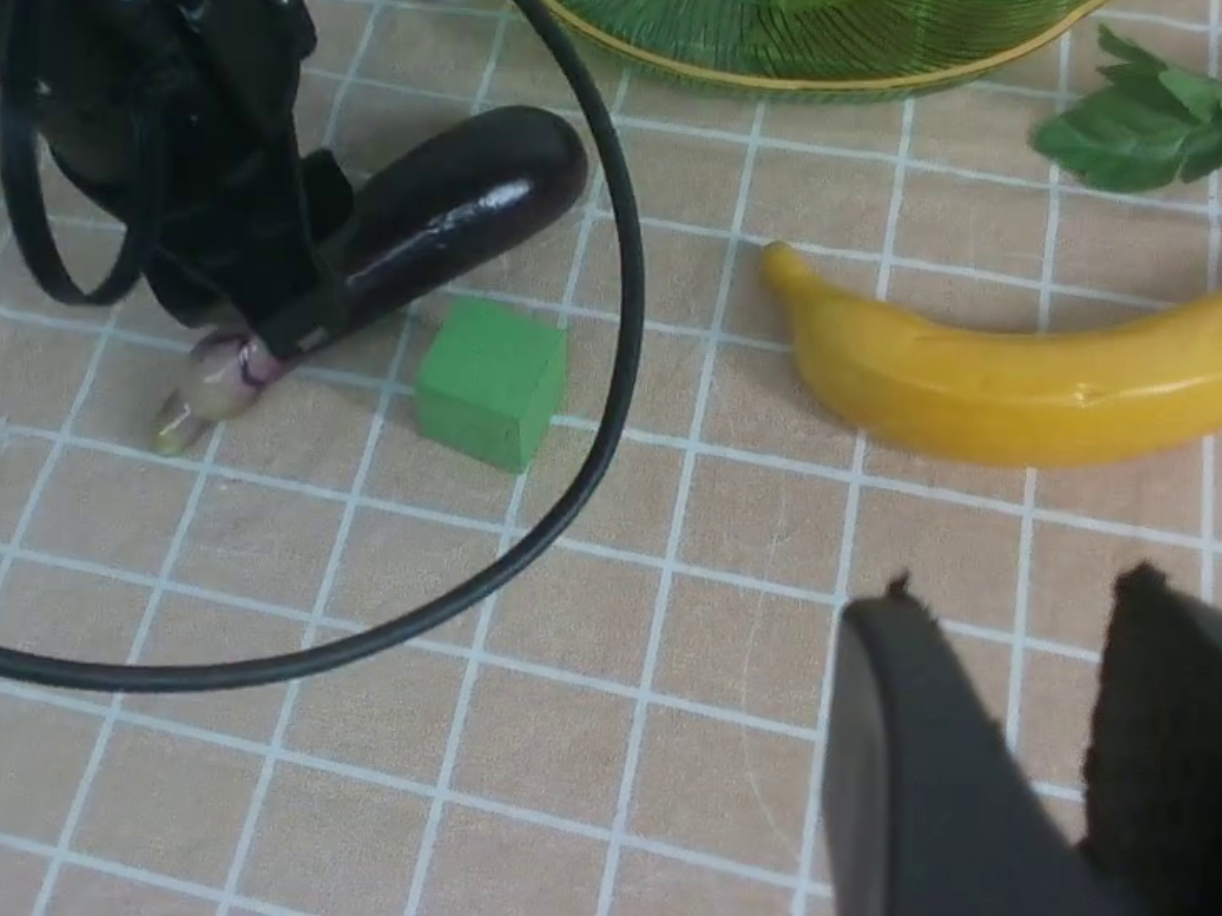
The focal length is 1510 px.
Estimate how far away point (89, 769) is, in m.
0.426
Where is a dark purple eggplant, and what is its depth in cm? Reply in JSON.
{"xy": [457, 201], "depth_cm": 47.3}
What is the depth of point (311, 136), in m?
0.538
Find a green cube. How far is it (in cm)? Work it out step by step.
Location: (493, 381)
Opposite edges: (463, 453), (518, 311)
Apparent size = √((518 − 463)² + (453 − 311)²) = 152 px
True size ≈ 4.6 cm
Distance = focal length × true size ÷ apparent size = 1510 × 4.6 ÷ 152 = 45.7 cm
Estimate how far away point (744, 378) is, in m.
0.471
